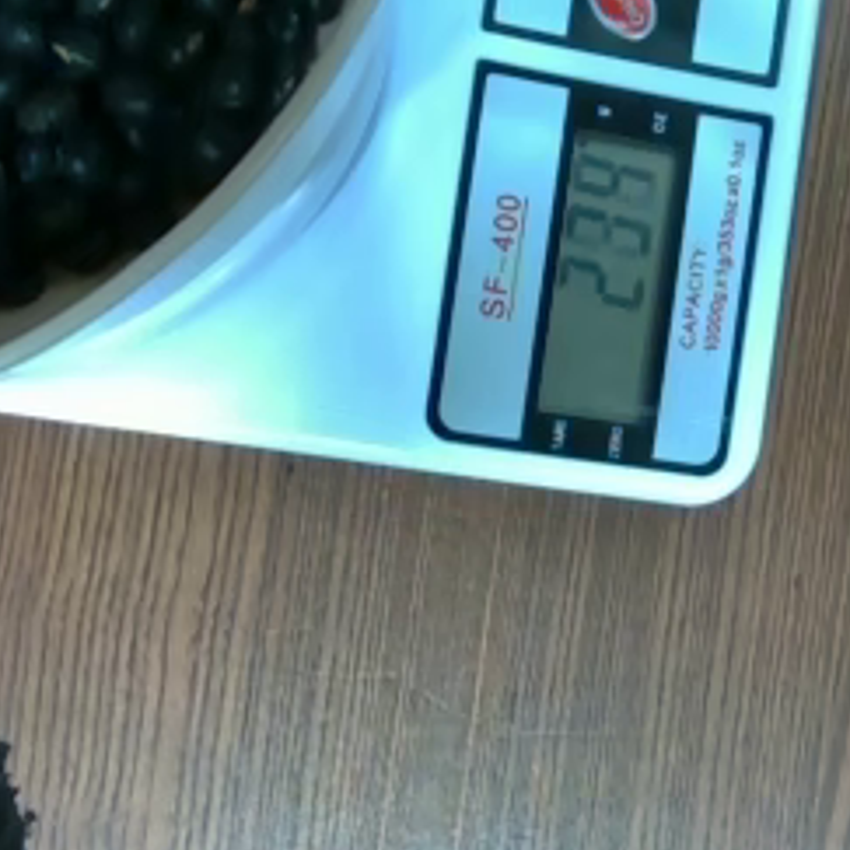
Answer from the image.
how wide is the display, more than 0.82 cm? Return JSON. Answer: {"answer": true}
